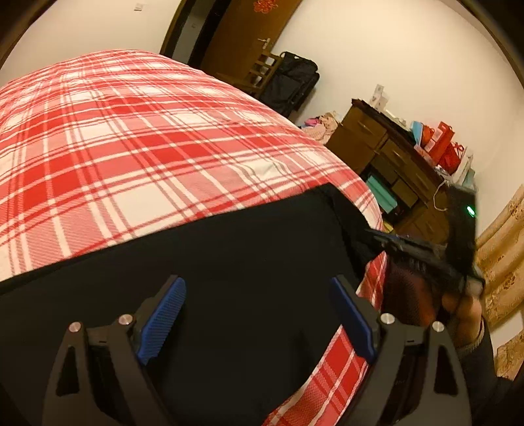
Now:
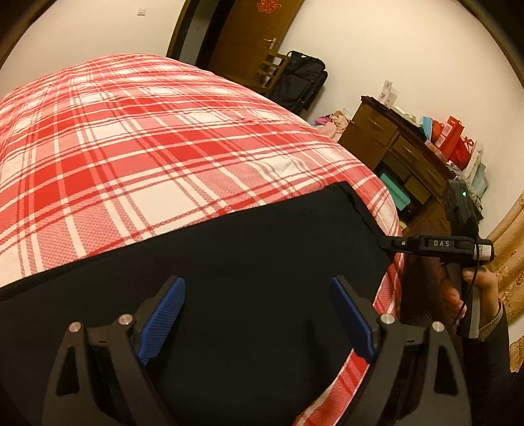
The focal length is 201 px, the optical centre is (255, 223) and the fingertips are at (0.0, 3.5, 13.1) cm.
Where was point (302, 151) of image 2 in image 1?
[285, 154]
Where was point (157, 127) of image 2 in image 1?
[142, 128]
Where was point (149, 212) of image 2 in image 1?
[130, 214]
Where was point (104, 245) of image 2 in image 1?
[88, 246]
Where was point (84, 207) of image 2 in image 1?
[70, 208]
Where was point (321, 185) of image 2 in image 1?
[301, 189]
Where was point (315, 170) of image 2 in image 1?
[297, 174]
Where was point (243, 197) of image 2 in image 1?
[221, 200]
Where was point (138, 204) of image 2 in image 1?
[120, 206]
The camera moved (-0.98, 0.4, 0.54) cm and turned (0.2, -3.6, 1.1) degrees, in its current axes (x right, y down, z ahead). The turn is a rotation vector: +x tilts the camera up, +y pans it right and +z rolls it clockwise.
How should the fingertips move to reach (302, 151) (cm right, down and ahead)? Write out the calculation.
In image 1: (285, 154)
Lens distortion: small
Corrected for the turn = (285, 154) rotated by (-0.2, 3.6, -1.1) degrees = (297, 153)
Parallax in x = 297 - 302 = -5 px, too small to triangulate
Estimated depth ~ 32.8 cm
Right of the camera ~ 8.0 cm
Down from the camera ~ -12.5 cm
Offset = (right, down, depth) - fingertips = (8.0, -12.5, 32.8) - (0.0, 3.5, 13.1) = (8.0, -16.0, 19.7) cm
Would closing now pinch that exact spot? no
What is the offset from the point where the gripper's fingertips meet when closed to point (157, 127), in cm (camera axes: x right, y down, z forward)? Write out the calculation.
In image 1: (142, 128)
Lens distortion: too large to triangulate
Estimated depth ~ 23.7 cm
Right of the camera ~ -14.1 cm
Down from the camera ~ -13.6 cm
Offset = (right, down, depth) - fingertips = (-14.1, -13.6, 23.7) - (0.0, 3.5, 13.1) = (-14.1, -17.1, 10.6) cm
Would closing now pinch that exact spot? no
